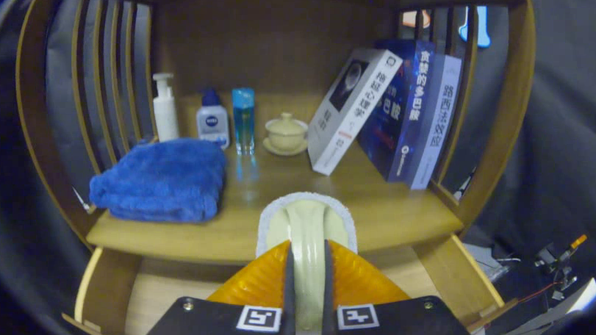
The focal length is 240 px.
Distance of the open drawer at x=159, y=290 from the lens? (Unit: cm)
29.1 cm

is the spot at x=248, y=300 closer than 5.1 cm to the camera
No

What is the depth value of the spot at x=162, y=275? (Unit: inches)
12.6 in

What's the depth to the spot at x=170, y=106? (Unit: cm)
40.1 cm

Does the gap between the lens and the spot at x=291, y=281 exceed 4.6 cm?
Yes

